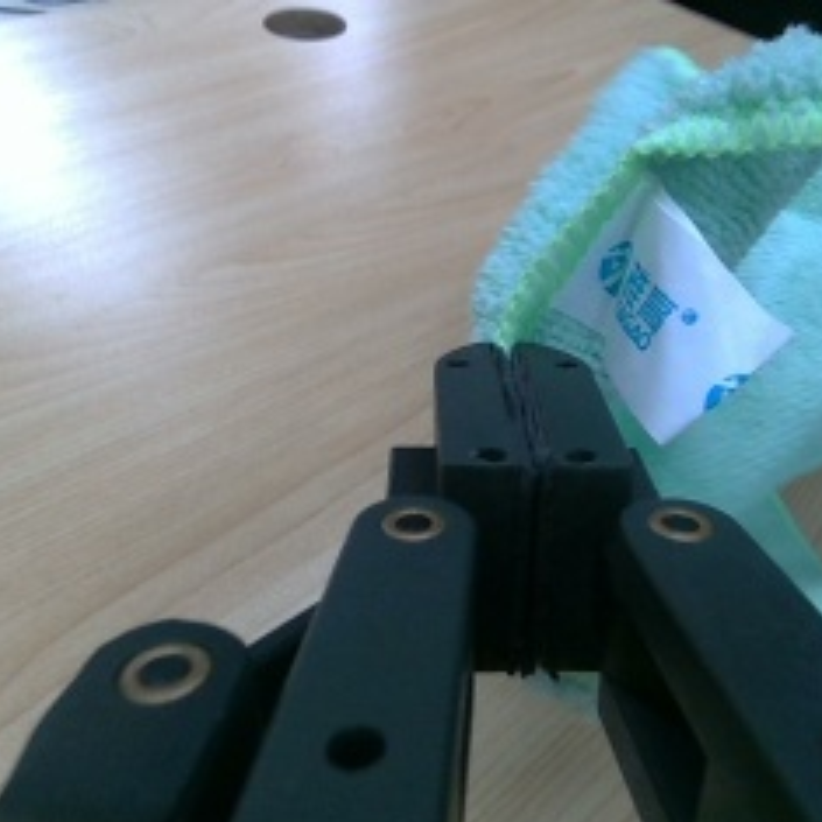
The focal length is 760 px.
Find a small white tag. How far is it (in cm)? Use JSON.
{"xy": [687, 337], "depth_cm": 13.3}
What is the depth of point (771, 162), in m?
0.13
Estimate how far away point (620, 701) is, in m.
0.08
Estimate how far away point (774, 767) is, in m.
0.05
